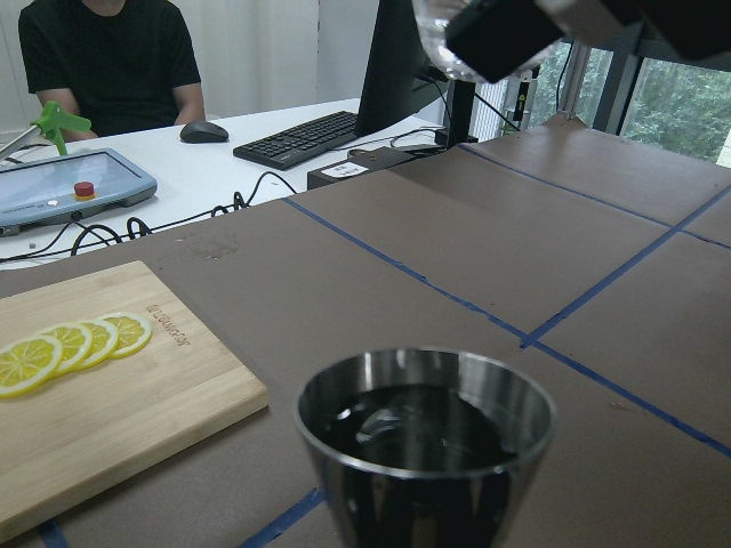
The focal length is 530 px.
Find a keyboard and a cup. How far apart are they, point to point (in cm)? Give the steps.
Keyboard: at (290, 147), depth: about 117.7 cm
Cup: at (427, 440), depth: about 12.2 cm
Gap in the image plane: about 37.1 cm
Depth gap = 117.7 - 12.2 = 105.5 cm
Straight-line distance = sqrt(gap in the image plane^2 + depth gap^2) = sqrt(37.1^2 + 105.5^2) = 111.8 cm
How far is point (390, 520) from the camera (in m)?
0.09
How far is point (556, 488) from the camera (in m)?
0.36
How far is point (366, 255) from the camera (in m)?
0.62
